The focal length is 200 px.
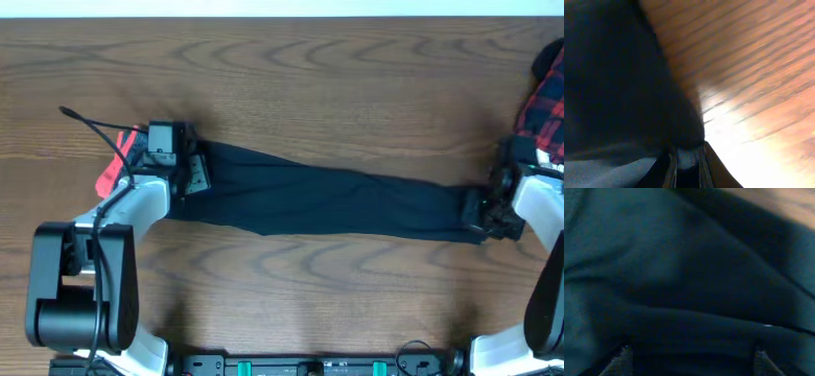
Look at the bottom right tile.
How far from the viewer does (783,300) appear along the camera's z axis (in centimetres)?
10.8

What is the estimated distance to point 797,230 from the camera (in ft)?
0.35

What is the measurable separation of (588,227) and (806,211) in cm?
11.8

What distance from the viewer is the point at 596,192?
0.334 ft

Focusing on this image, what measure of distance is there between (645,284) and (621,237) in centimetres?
2.8

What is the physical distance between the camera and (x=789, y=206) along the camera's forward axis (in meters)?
0.11

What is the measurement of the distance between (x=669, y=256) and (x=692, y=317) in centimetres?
3.6

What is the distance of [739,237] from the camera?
0.11 meters

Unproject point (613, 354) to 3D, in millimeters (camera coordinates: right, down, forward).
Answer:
(-34, 32, 85)

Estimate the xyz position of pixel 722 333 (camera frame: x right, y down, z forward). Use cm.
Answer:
(1.8, 2.8, 10.8)

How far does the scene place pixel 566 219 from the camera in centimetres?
10.3

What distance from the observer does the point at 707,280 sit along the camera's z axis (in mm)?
107

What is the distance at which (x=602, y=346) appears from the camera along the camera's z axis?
10.9cm

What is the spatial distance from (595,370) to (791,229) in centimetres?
11.5

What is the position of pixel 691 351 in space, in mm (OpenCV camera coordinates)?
(1, 39, 109)

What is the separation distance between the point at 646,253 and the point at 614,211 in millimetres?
28

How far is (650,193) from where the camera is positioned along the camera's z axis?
10.4 cm
